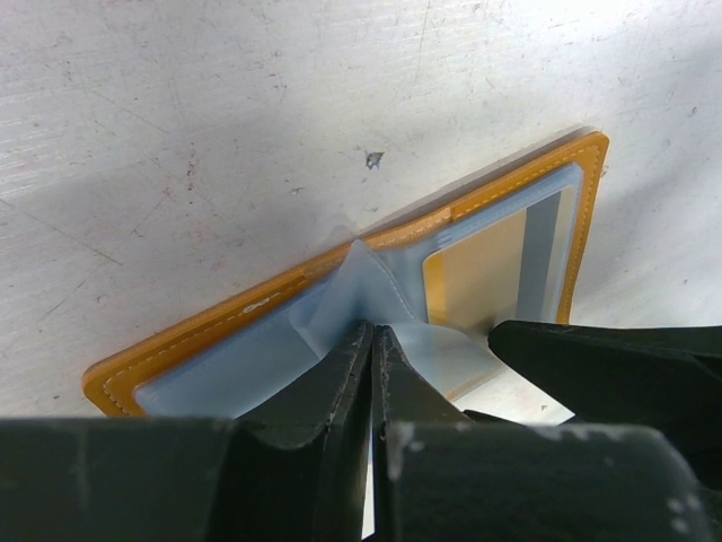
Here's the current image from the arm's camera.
### I need to know: is the point at x=587, y=271 nearer the camera than the point at x=607, y=408 is? Yes or no?
No

### I need to know: is the point at x=478, y=312 nearer the camera than the point at x=667, y=251 is? Yes or no?
Yes

### I need to know: is the point at x=587, y=375 nearer the camera than the point at x=200, y=383 is? Yes or no?
No

### If I'm looking through this camera, how far away is the point at x=102, y=352? Write numbers in words.
Twelve centimetres

### Any idea how far the point at x=200, y=383 is from the point at x=587, y=271? Write numbers in words.
Sixteen centimetres

